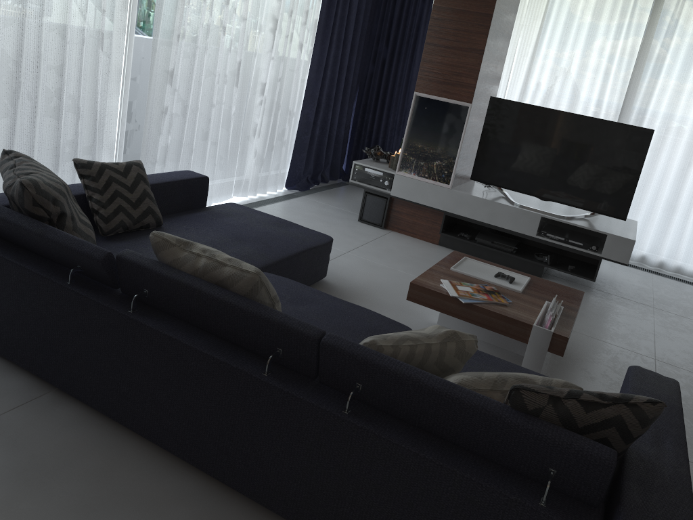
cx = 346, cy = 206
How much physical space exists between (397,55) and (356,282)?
336 centimetres

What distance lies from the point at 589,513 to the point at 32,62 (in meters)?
3.27

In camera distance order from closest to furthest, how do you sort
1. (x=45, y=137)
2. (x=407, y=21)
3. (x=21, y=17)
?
1. (x=21, y=17)
2. (x=45, y=137)
3. (x=407, y=21)

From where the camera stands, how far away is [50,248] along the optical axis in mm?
2173

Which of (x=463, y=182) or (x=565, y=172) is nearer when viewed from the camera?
(x=565, y=172)

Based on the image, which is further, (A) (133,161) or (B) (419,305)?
(B) (419,305)

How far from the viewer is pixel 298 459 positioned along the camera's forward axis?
5.73 feet

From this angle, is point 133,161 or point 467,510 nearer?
point 467,510

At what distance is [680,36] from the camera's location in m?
5.32

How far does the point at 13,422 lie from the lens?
2029mm

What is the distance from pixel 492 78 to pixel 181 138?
264 cm

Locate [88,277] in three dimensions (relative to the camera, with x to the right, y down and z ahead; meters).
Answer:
(-0.95, 0.26, 2.20)

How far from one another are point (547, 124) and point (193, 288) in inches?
140

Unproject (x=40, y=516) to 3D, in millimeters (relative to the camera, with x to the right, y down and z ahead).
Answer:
(-862, 873, 1687)

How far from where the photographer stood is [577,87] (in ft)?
18.9

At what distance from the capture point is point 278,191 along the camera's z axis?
19.0 ft

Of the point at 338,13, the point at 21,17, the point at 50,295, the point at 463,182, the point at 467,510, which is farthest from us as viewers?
the point at 338,13

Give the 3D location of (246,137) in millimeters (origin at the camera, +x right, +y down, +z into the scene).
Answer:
(-857, -587, 5098)

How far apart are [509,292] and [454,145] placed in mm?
1896

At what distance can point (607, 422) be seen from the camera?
1.54 meters

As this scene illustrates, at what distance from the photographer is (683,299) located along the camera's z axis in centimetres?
489

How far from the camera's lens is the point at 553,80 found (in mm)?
5848

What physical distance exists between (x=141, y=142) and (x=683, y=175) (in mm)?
4685
